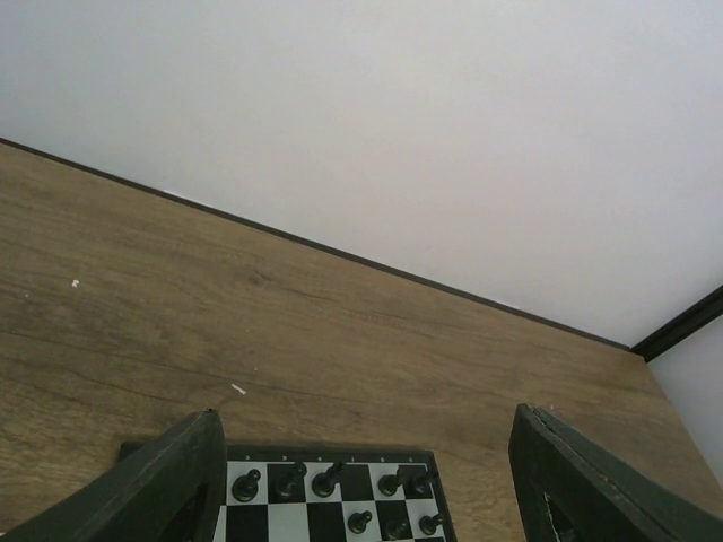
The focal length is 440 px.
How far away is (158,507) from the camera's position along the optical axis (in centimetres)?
6.7

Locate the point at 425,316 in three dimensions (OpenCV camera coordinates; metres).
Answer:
(0.082, 0.058, 0.615)

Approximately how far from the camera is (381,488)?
0.39 meters

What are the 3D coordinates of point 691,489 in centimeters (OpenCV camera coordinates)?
(46.0, 30.3, 61.8)

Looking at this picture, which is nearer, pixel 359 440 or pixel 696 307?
pixel 359 440

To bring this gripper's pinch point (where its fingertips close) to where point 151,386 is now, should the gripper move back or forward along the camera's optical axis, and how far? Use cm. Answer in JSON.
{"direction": "forward", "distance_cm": 28.2}

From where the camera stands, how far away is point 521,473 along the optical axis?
89 millimetres

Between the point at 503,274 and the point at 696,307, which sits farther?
the point at 696,307

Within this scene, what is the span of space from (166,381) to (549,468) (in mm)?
380

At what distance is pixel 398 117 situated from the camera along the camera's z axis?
52.3 centimetres

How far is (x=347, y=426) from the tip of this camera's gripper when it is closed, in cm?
36.4

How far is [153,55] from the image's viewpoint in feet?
1.51

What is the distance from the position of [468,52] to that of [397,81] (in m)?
0.08

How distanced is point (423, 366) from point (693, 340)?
59.2 centimetres

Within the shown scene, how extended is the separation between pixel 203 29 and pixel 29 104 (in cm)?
22.1

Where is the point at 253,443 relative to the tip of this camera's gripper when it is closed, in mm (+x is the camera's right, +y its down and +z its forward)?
(-99, 112, 290)

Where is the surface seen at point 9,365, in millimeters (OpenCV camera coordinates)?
(-276, 70, 339)

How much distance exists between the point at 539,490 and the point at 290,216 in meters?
0.56

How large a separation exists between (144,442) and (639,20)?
2.051 ft

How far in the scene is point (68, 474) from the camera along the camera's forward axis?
1.012 feet

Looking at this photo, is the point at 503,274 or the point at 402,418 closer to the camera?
the point at 402,418

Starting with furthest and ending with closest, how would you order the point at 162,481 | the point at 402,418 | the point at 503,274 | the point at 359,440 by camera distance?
the point at 503,274, the point at 402,418, the point at 359,440, the point at 162,481

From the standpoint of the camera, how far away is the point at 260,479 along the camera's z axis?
1.143 feet

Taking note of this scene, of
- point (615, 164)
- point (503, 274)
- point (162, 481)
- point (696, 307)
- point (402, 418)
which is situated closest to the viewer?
point (162, 481)

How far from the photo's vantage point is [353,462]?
39.6 cm

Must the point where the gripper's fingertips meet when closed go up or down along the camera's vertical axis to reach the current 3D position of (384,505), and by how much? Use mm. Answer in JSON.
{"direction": "down", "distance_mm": 165}

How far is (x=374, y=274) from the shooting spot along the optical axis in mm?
628
